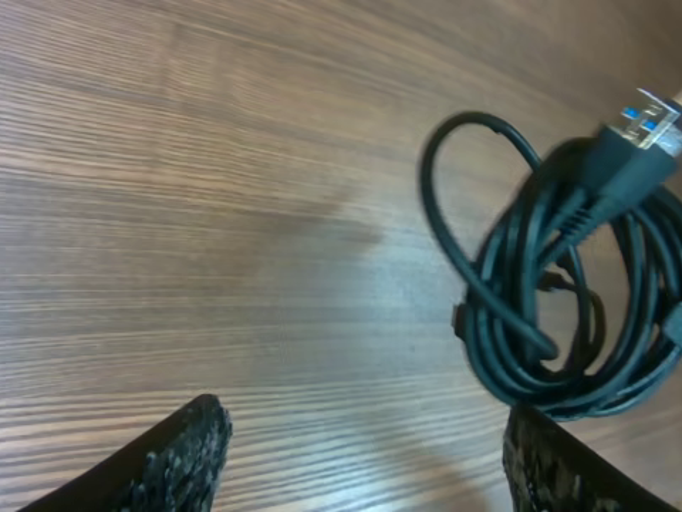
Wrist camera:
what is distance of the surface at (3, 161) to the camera 24.3 cm
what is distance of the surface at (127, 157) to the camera 27.0 cm
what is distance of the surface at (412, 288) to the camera 38.9 cm
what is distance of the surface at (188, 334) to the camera 30.1 cm
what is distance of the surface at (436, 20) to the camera 36.5 cm
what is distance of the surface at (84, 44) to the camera 25.3 cm
